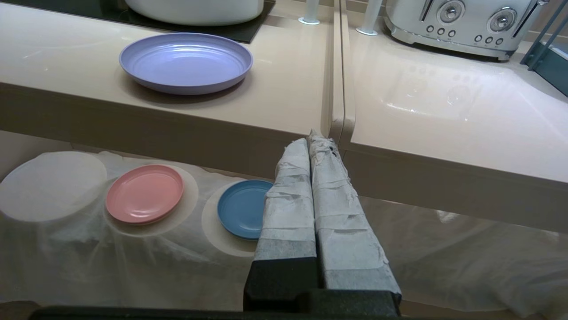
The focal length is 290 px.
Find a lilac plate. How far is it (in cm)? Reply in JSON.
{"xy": [185, 61], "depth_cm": 49.1}
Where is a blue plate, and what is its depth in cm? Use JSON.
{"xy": [242, 208], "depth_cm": 79.0}
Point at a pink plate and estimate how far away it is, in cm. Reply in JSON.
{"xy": [144, 193], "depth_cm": 79.0}
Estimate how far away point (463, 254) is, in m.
0.711
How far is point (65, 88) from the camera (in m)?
0.396
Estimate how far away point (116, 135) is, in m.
0.423
